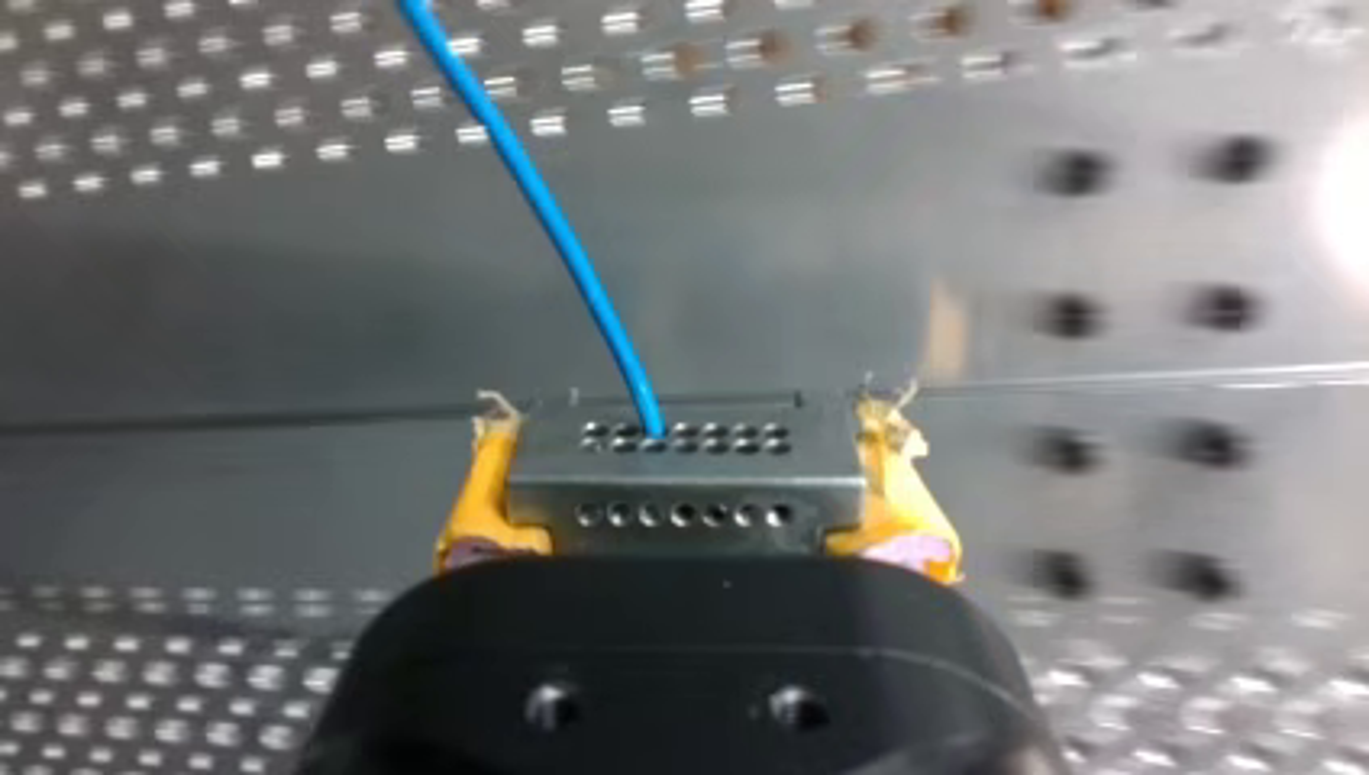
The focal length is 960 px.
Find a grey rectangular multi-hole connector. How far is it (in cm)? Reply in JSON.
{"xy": [744, 485], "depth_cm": 11.6}
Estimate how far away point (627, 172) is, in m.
0.233
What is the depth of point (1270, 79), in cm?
19.4
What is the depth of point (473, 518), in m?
0.120
